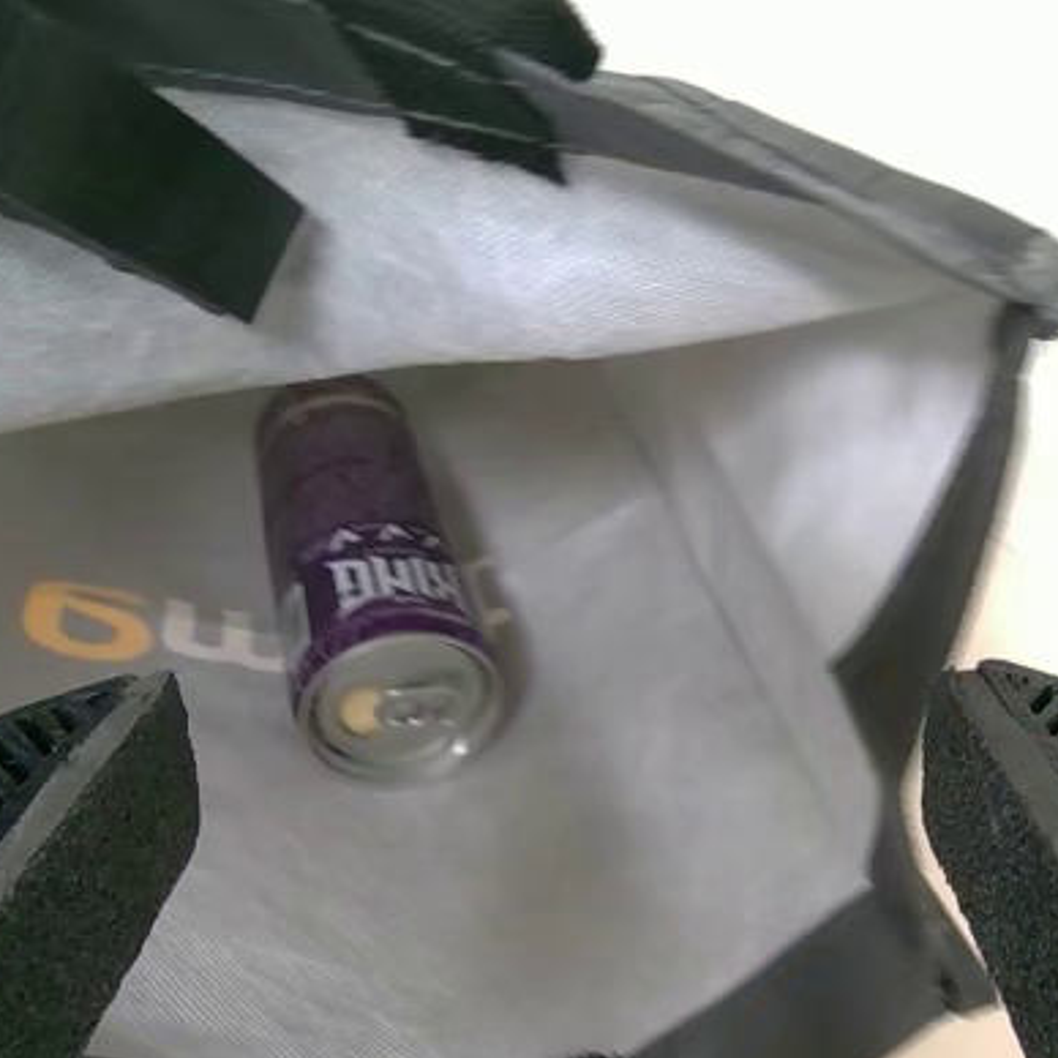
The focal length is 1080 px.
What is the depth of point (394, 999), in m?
0.23
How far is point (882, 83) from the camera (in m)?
0.36
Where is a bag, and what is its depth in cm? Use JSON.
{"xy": [729, 301], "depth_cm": 16.9}
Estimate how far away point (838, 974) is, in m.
0.20
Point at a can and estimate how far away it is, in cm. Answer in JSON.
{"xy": [396, 683], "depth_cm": 29.3}
